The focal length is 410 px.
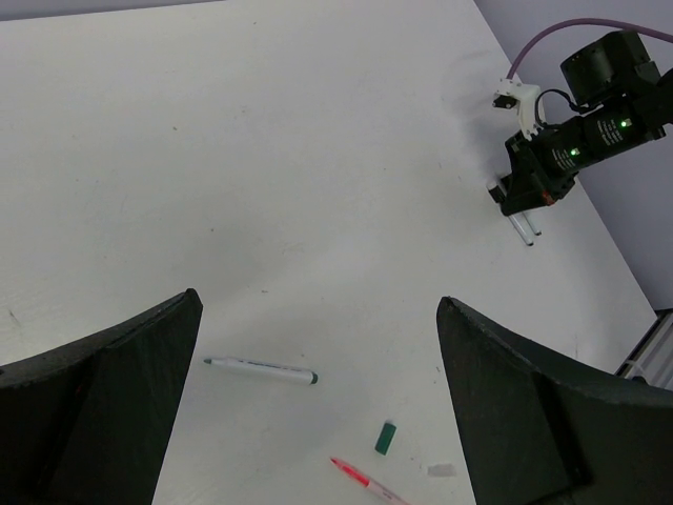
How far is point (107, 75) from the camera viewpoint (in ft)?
1.367

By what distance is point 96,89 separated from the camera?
0.407m

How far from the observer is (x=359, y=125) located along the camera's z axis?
0.540 metres

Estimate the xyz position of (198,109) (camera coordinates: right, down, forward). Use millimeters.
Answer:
(-150, -159, 449)

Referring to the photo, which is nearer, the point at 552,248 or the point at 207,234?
the point at 207,234

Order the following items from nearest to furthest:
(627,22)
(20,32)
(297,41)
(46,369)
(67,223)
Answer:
(46,369) → (67,223) → (20,32) → (297,41) → (627,22)

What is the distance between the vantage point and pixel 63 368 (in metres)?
0.079

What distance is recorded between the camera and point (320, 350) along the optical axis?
1.412ft

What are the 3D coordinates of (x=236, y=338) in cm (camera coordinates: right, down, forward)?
(-9.6, 8.0, 39.7)

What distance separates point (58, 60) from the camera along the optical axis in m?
0.400

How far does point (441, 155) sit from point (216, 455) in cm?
47.1

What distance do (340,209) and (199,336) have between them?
0.214 m

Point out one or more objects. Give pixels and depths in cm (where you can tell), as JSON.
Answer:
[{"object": "red-pink pen", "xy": [363, 479], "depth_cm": 40.8}, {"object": "pale clear cap", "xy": [442, 470]}, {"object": "dark green cap", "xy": [386, 438], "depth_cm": 43.0}]

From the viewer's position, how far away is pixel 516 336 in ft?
0.344

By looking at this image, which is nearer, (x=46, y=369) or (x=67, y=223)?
(x=46, y=369)

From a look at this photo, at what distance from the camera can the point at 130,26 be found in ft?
1.452

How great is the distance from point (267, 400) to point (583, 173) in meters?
0.705

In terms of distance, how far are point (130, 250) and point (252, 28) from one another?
32.1 cm
